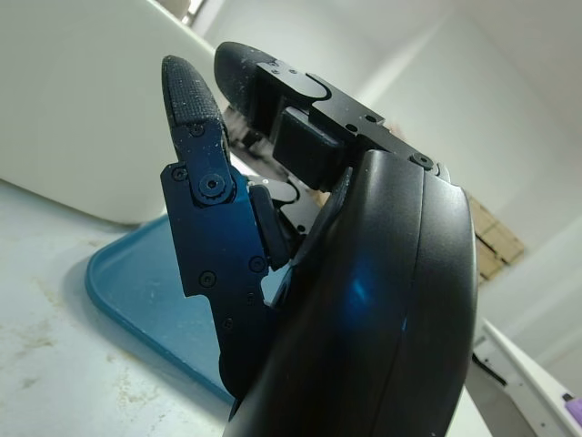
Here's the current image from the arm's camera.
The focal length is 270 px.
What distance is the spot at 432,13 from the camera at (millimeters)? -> approximately 2882 mm
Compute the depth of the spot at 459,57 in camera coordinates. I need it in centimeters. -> approximately 284.2 cm
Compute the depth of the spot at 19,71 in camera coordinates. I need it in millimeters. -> approximately 171 mm
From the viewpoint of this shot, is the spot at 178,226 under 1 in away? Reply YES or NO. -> NO
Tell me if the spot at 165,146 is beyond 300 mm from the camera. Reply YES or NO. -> NO
